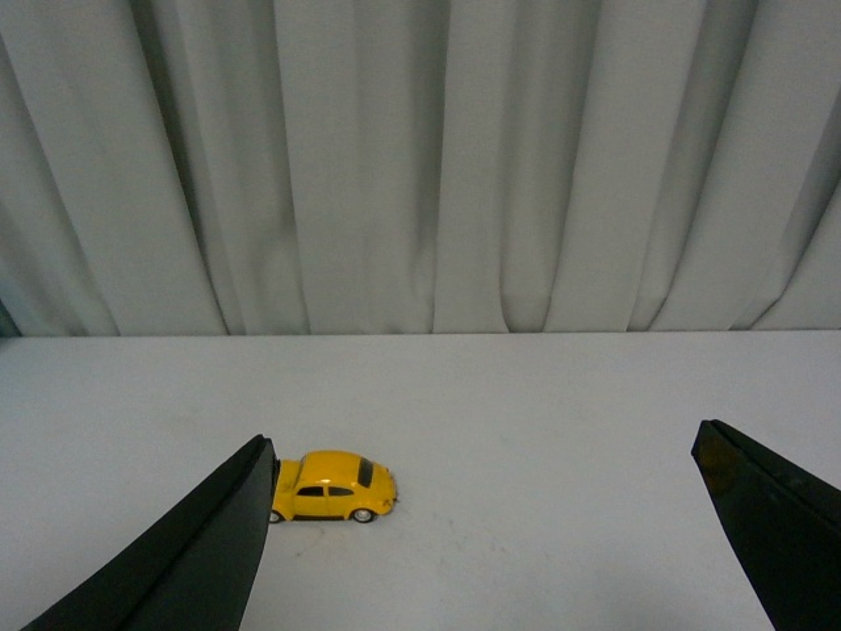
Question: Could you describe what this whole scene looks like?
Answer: A small yellow toy car sits on a pale, mostly empty surface, with light grey curtains hanging behind it. Two dark gripper fingers reach in from the lower left and right, and the left one hides part of the car's end.

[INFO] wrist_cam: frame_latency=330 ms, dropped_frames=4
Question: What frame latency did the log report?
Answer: 330 ms

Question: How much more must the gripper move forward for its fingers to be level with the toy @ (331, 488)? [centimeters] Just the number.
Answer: 19.3

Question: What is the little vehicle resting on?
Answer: It is resting on a pale, flat surface like a tabletop.

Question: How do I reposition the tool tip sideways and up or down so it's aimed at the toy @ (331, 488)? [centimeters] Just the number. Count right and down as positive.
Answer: [-7.4, 22.7]

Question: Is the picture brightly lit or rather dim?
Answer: Rather dim

